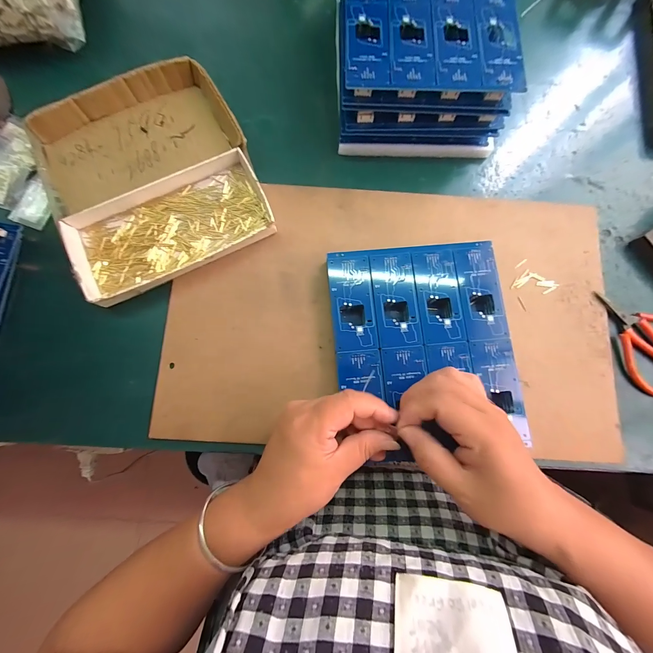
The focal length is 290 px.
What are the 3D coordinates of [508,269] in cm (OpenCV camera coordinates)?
(19.1, -6.0, 30.1)

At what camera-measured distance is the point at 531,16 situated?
1.145ft

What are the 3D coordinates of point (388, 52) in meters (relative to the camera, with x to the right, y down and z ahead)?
(0.057, -0.250, 0.261)

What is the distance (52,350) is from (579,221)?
0.62 metres

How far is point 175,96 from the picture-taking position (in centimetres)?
31.1

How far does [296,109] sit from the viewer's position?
0.33 m

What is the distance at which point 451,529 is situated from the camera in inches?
9.41

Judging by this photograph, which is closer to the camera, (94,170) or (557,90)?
(94,170)

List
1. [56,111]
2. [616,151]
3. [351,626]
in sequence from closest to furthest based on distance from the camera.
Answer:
[351,626] < [56,111] < [616,151]

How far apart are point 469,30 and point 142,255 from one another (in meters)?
0.38

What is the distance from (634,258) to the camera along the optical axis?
12.13 inches

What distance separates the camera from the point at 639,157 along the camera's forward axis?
0.33m

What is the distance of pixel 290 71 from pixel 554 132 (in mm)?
317

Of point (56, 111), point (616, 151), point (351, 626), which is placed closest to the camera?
point (351, 626)

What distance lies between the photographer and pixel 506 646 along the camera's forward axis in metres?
0.14

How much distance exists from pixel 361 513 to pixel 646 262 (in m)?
0.39

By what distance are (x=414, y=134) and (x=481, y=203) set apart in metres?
0.10

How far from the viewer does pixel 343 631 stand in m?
0.15

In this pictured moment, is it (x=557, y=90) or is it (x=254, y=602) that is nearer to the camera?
(x=254, y=602)

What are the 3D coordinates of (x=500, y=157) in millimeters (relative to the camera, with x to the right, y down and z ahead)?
(196, -189, 322)

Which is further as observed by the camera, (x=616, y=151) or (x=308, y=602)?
(x=616, y=151)

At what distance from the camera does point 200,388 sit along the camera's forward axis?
27.5 cm

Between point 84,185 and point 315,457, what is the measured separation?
1.160 ft
